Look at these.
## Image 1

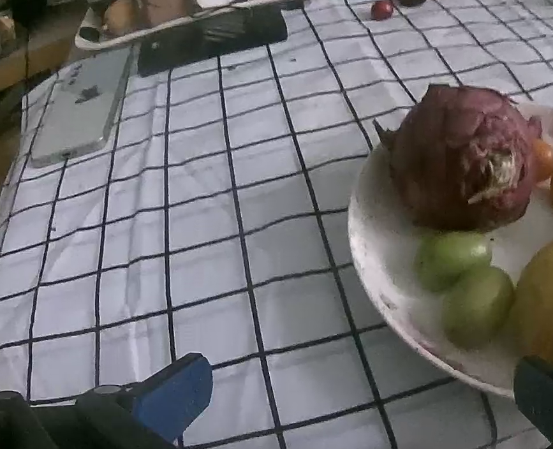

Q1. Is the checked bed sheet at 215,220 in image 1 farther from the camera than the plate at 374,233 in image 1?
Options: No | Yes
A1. Yes

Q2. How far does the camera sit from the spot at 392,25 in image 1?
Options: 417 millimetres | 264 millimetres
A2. 417 millimetres

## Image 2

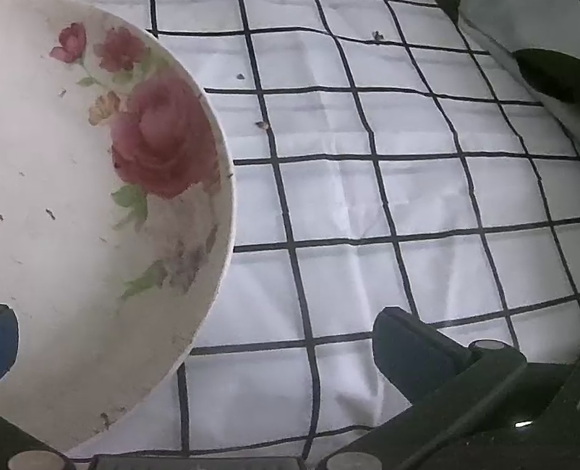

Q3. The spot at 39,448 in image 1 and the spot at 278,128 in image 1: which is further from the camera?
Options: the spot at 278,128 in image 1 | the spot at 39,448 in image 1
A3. the spot at 278,128 in image 1

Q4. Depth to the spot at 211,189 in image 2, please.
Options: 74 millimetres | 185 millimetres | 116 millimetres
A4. 185 millimetres

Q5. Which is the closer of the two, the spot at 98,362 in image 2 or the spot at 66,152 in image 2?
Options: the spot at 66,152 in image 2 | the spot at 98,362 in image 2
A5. the spot at 98,362 in image 2

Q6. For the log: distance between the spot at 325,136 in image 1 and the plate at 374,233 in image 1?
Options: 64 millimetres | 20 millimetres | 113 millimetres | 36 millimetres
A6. 113 millimetres

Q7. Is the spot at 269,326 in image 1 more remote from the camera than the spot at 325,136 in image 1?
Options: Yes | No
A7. No

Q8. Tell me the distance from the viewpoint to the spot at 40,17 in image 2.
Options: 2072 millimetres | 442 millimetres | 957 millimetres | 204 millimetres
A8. 204 millimetres

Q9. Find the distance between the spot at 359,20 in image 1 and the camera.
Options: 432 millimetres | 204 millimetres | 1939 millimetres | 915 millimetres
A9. 432 millimetres

